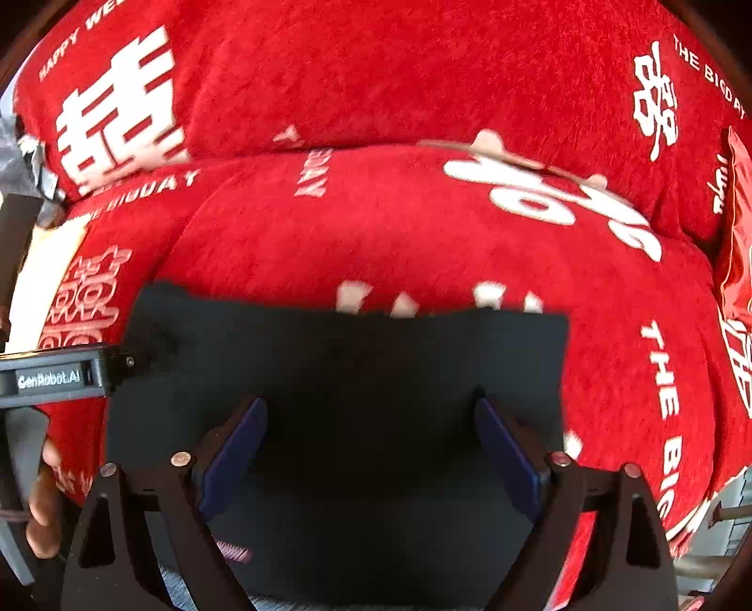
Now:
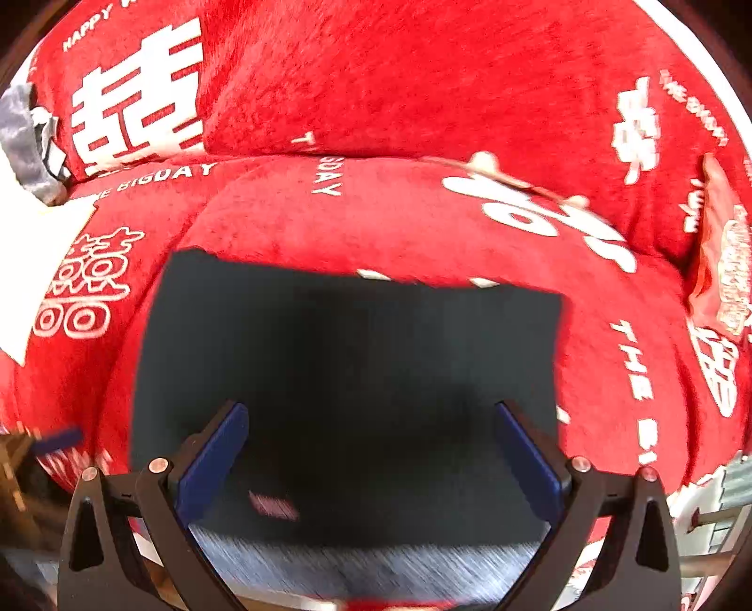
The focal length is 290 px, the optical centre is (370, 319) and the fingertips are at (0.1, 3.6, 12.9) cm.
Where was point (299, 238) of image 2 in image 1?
[277, 252]
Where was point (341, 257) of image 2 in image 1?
[324, 268]
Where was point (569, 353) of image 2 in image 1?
[588, 369]
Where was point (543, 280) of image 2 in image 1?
[558, 281]
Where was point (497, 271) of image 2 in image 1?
[505, 273]
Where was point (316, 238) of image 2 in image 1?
[297, 248]
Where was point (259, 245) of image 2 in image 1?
[234, 264]
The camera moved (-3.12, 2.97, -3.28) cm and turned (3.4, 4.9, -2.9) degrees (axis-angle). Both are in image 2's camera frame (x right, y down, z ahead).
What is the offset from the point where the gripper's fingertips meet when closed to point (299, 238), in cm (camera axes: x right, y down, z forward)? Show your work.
Same point in image 1: (277, 252)
Lens distortion: small
With the camera's turn undone = (277, 252) rotated by (-3.4, -4.9, 2.9) degrees = (253, 263)
Parallax in x = 253 - 299 = -46 px
Pixels from centre = 253 - 370 = -117 px
Depth = (focal length * move right - pixels from centre * move ahead) / parallax = (290 * (-3.12) - (-117) * (-3.28)) / (-46) = (-904.8 - 383.76) / (-46) = -1288.56 / (-46) = 28.0 cm
Right of the camera ~ -7.1 cm
Down from the camera ~ -8.3 cm
Offset = (right, down, depth) - fingertips = (-7.1, -8.3, 28.0) - (0.1, 3.6, 12.9) = (-7.2, -11.9, 15.1) cm
Between the fingers? no
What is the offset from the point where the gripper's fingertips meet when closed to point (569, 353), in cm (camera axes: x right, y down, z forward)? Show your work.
Same point in image 1: (588, 369)
Lens distortion: too large to triangulate
Estimated depth ~ 23.0 cm
Right of the camera ~ 19.3 cm
Down from the camera ~ 3.3 cm
Offset = (right, down, depth) - fingertips = (19.3, 3.3, 23.0) - (0.1, 3.6, 12.9) = (19.2, -0.3, 10.1) cm
Between the fingers? no
